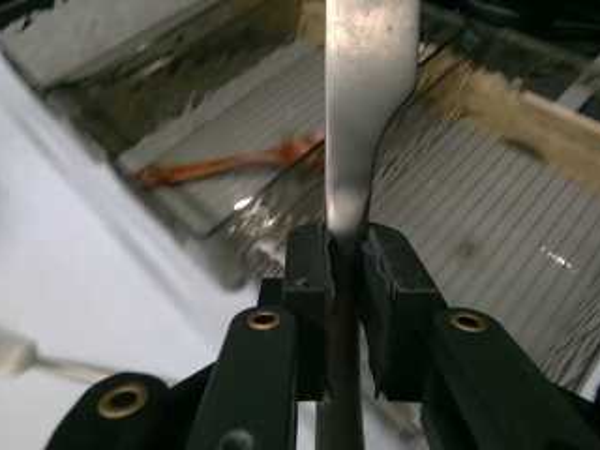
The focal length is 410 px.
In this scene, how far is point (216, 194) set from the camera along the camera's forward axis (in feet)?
1.08

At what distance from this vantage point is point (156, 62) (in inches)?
13.23

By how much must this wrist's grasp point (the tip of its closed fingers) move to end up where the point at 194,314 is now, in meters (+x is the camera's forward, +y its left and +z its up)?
(0.165, 0.081, -0.054)

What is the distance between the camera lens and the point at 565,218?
288mm

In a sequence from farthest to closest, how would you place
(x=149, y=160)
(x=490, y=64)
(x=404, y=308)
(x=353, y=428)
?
(x=149, y=160)
(x=490, y=64)
(x=353, y=428)
(x=404, y=308)

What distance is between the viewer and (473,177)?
1.048 feet

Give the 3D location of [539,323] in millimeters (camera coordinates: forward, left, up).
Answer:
(249, -147, -61)

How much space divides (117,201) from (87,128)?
6.2 cm

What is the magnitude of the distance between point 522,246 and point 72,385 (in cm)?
31.2

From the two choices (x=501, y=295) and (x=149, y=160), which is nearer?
(x=501, y=295)

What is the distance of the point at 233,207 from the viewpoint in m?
0.32

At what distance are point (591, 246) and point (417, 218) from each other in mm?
116

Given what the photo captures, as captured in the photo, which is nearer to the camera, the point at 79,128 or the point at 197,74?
the point at 79,128

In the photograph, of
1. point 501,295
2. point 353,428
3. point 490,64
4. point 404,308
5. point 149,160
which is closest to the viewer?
point 404,308

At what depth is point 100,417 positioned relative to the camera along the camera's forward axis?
0.174 feet

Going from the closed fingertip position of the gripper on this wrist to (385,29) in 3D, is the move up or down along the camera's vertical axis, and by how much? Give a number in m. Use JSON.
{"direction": "up", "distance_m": 0.048}

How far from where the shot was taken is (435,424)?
69 millimetres

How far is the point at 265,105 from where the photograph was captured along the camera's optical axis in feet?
1.25

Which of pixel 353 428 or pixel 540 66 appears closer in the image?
pixel 353 428

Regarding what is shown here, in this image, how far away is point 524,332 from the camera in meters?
0.25

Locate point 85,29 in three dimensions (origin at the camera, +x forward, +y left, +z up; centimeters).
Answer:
(42.2, 22.3, 20.4)

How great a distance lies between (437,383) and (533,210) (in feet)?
0.89

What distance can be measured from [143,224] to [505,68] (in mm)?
306

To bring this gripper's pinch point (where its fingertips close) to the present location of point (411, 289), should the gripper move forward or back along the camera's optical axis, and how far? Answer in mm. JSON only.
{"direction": "back", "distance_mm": 40}

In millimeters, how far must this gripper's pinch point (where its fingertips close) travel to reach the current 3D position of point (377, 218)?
200

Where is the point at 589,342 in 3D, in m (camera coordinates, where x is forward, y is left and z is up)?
(0.186, -0.134, -0.054)

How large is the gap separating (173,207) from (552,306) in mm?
278
